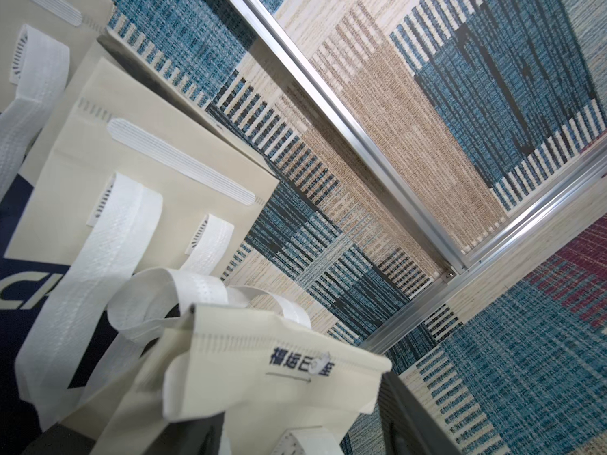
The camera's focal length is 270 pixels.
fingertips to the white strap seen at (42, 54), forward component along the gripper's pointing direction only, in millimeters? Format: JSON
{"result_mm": 127}
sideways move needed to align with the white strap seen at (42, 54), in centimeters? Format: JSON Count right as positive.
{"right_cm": -15.6}
